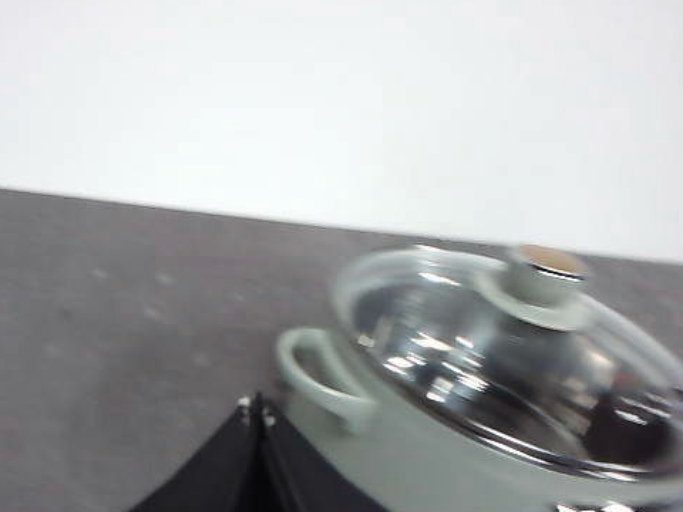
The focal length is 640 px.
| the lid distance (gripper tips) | 32.9 cm |
